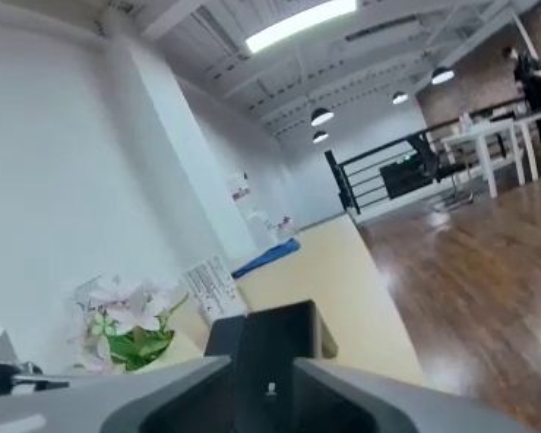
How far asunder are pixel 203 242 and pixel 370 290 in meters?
1.202

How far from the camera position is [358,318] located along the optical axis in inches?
10.57

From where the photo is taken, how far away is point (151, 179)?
4.452 feet

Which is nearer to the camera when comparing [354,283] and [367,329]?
[367,329]

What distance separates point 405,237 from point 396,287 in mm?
945

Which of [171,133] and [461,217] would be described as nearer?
[171,133]

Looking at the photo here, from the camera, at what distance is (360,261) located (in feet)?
1.441

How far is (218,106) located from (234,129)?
444mm

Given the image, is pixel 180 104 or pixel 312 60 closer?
pixel 180 104

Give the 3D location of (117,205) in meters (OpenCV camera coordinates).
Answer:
(-0.828, -0.082, 1.059)

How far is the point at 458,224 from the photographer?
1.812 metres

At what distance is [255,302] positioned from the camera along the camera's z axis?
1.514ft

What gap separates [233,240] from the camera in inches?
58.74

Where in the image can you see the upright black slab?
[269,343]

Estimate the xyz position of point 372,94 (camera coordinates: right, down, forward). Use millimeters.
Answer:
(2310, -2860, 4629)

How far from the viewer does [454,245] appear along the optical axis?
1.540 meters

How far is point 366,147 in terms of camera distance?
16.153 feet

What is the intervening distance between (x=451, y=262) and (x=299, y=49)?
3.190m
